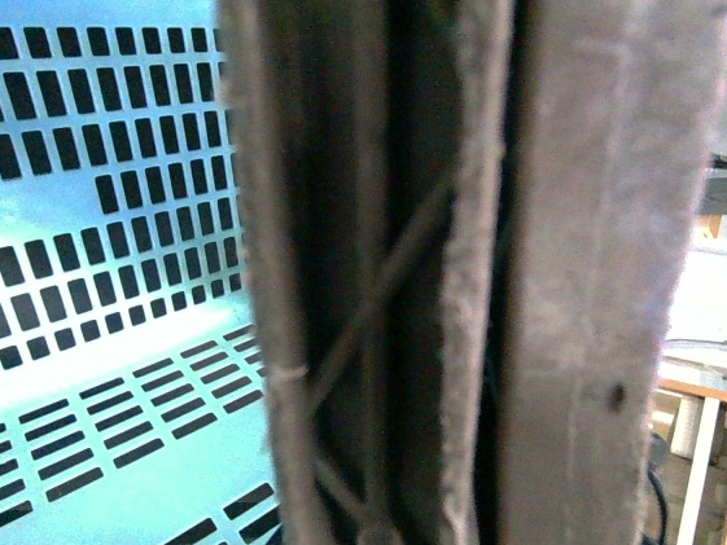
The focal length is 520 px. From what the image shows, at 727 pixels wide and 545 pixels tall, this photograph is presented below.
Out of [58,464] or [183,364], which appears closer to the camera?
[58,464]

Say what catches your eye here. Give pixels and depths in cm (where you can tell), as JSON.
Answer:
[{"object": "brown-grey ribbed handle", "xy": [591, 293]}, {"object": "slotted basket", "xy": [100, 357], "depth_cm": 29.8}]

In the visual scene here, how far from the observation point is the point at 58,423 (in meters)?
0.269

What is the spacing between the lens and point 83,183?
266 millimetres

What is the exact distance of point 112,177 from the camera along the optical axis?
0.274 metres

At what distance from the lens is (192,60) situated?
0.933 ft

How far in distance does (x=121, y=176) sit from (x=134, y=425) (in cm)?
13.0

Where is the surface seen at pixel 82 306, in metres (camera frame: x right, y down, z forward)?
(-0.152, 0.018, 0.284)

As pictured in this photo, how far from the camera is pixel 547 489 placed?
5.0 centimetres

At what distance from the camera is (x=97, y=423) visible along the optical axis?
0.881 feet

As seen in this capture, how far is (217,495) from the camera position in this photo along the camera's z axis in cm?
23.2

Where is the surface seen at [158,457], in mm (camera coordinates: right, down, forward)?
(-98, 89, 249)

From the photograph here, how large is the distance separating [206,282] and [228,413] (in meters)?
0.091

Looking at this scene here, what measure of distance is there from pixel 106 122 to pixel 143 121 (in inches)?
0.70

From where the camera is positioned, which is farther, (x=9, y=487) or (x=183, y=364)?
(x=183, y=364)

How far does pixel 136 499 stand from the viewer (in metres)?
0.228

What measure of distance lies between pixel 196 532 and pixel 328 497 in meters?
0.180
